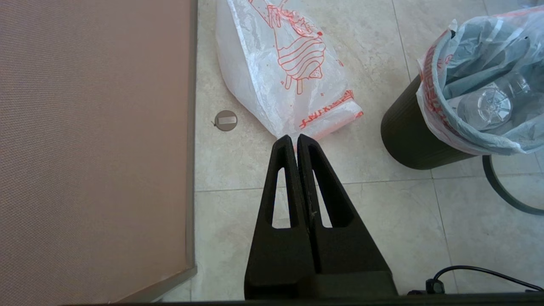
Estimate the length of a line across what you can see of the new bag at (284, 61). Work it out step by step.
Real size ≈ 29.8 cm
Edge pixels: (228, 89), (330, 39)
Apparent size = √((330 − 228)² + (89 − 39)²) = 114 px
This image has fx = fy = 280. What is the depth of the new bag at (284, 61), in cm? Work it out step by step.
Depth = focal length × real size / apparent size = 280 × 29.8 / 114 = 73.2 cm
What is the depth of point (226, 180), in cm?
67.4
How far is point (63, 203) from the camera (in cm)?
27.4
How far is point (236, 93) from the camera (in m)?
0.688
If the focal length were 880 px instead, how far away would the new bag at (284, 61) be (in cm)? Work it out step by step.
Depth = focal length × real size / apparent size = 880 × 29.8 / 114 = 230.0 cm
